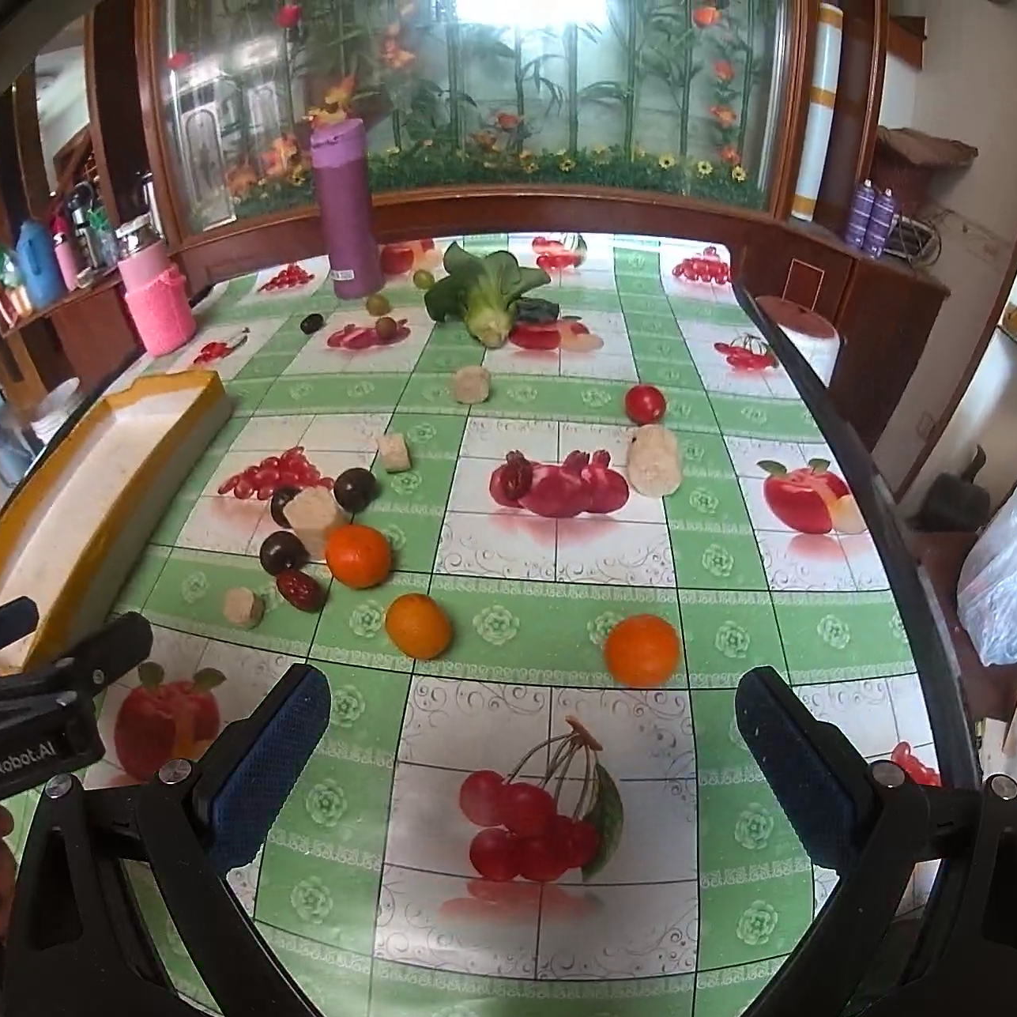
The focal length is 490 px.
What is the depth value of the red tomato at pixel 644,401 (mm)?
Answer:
About 332 mm
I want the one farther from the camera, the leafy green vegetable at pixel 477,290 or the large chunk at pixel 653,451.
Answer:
The leafy green vegetable
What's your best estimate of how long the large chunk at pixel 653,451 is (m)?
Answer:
About 0.045 m
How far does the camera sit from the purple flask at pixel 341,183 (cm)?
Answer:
About 40.3 cm
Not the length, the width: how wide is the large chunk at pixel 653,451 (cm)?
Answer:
About 3.2 cm
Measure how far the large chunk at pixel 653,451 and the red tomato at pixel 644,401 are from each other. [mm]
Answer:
About 66 mm
